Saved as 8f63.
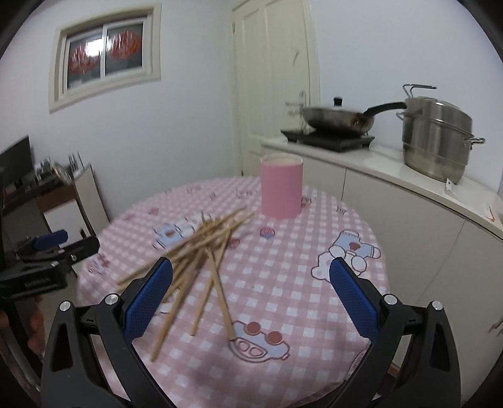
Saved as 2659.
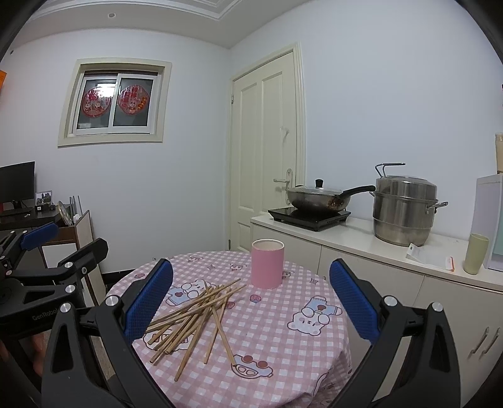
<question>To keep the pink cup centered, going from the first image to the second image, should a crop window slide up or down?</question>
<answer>down</answer>
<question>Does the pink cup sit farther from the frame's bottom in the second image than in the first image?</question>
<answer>no</answer>
